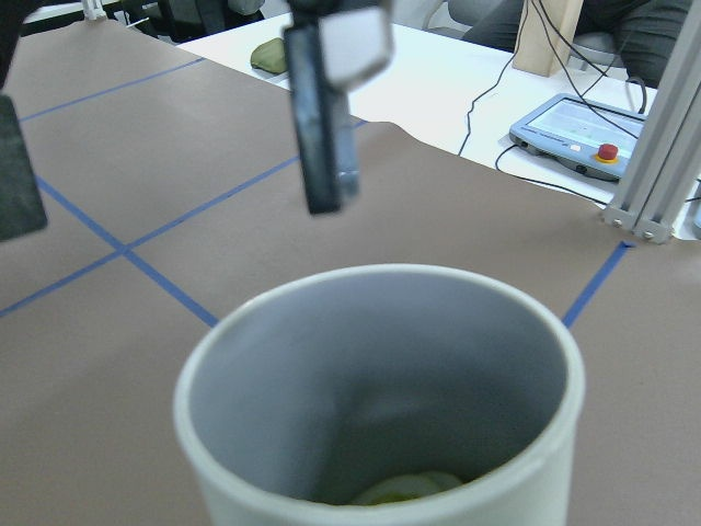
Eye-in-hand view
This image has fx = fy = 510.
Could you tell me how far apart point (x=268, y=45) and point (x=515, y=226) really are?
Roughly 884 mm.
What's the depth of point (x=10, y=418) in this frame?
About 389 mm.
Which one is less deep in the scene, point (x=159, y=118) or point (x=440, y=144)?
Point (x=159, y=118), by the look of it.
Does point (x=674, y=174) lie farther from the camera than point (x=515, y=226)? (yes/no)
no
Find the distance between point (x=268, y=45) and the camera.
It's 1206 mm away.
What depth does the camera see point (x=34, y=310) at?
475 mm, roughly.
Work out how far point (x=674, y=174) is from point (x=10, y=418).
That's roughly 619 mm.
